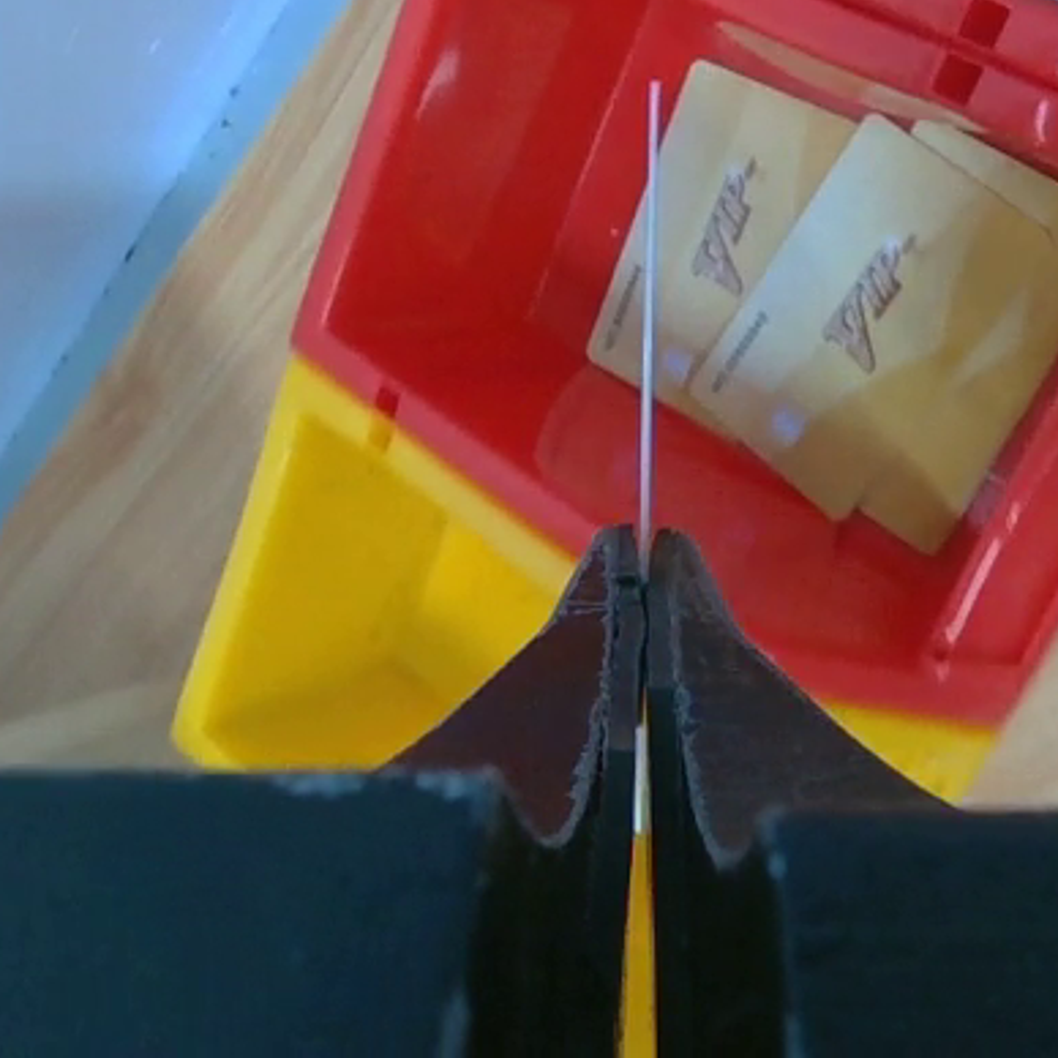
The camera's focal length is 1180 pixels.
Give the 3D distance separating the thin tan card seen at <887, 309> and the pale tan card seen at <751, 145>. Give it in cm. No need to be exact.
6 centimetres.
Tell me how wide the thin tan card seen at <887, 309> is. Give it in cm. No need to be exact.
5 centimetres.
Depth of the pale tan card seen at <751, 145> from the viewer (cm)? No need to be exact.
30 centimetres.
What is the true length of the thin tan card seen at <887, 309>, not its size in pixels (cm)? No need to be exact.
8 centimetres.
